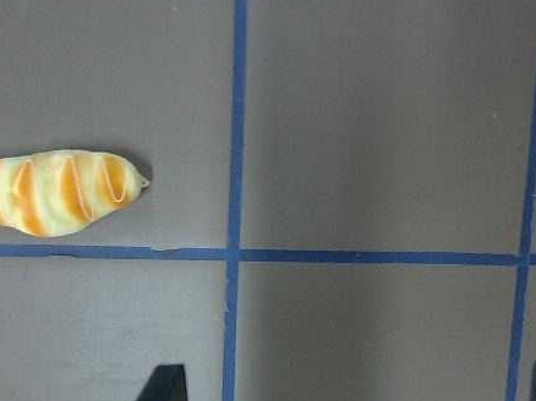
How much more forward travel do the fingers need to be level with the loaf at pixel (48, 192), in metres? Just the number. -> 0.247
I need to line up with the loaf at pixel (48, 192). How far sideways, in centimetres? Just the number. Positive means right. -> -20.6
